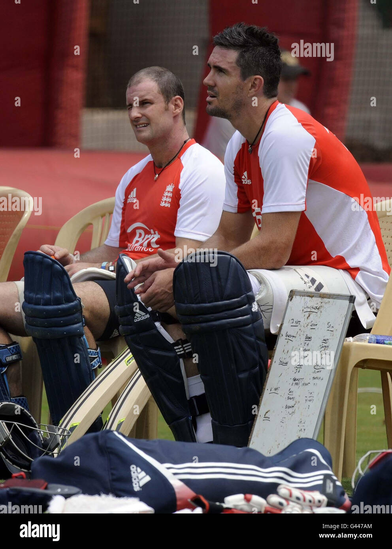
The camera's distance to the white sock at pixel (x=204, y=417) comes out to 3.10 metres.
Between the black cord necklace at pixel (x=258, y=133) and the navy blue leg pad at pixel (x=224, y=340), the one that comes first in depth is the navy blue leg pad.
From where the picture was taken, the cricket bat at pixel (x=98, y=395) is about 3.28 metres away.
